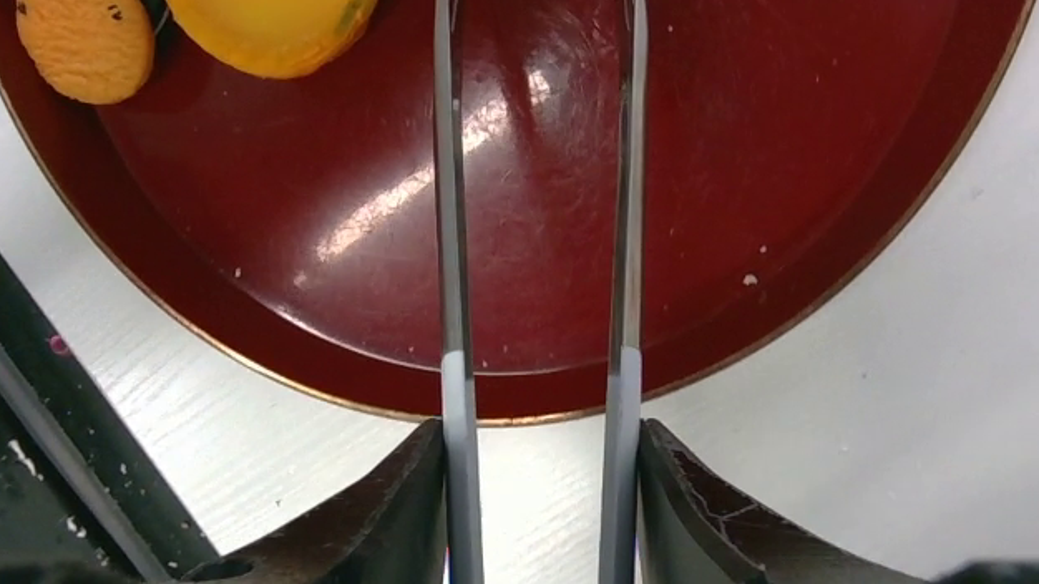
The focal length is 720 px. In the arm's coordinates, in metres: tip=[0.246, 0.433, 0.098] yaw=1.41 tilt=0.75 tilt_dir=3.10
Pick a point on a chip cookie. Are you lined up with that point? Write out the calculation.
Chip cookie: at (80, 15)
Where the gripper would land if it went straight down: (571, 366)
Gap right in the picture ≈ -0.145 m
Gap up in the picture ≈ 0.105 m
Picture right, in the arm's axes = (cos(yaw), sin(yaw)) = (cos(1.41), sin(1.41)) = (0.160, 0.987)
Picture up, in the arm's axes = (-sin(yaw), cos(yaw)) = (-0.987, 0.160)
Move = gap right * picture right + gap up * picture up = -0.145 * (0.160, 0.987) + 0.105 * (-0.987, 0.160) = (-0.127, -0.126) m
Goal = tip + move = (0.246, 0.433) + (-0.127, -0.126) = (0.119, 0.307) m
Length of the move = sqrt((-0.127)^2 + (-0.126)^2) = 0.179 m
Lined up (within 0.02 m)? 0.179 >= 0.02, so no
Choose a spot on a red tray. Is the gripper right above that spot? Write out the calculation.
Red tray: at (243, 183)
Where the gripper would land if it went straight down: (571, 366)
Gap right in the picture ≈ -0.109 m
Gap up in the picture ≈ 0.058 m
Picture right, in the arm's axes = (cos(yaw), sin(yaw)) = (cos(1.41), sin(1.41)) = (0.160, 0.987)
Picture up, in the arm's axes = (-sin(yaw), cos(yaw)) = (-0.987, 0.160)
Move = gap right * picture right + gap up * picture up = -0.109 * (0.160, 0.987) + 0.058 * (-0.987, 0.160) = (-0.075, -0.098) m
Goal = tip + move = (0.246, 0.433) + (-0.075, -0.098) = (0.171, 0.335) m
Length of the move = sqrt((-0.075)^2 + (-0.098)^2) = 0.123 m
Lined up (within 0.02 m)? 0.123 >= 0.02, so no
